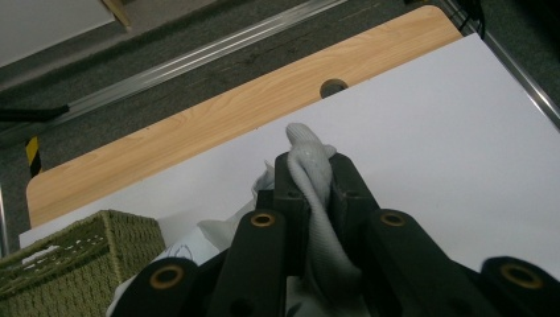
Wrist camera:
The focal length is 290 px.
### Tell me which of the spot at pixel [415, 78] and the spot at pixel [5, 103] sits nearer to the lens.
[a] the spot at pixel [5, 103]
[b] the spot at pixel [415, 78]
[b]

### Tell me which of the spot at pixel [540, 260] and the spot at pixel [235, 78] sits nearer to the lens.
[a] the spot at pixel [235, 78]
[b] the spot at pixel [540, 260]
[b]

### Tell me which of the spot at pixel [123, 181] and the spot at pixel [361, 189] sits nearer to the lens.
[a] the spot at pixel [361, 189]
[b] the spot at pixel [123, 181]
[a]

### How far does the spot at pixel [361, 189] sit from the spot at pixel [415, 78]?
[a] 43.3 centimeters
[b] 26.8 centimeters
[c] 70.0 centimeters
[a]

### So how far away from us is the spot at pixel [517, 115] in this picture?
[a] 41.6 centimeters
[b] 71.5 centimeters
[a]

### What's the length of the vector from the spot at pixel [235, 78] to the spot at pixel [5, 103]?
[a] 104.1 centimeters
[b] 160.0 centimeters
[a]

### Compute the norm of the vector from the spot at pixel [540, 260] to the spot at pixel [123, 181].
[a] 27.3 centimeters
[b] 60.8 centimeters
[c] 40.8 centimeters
[b]

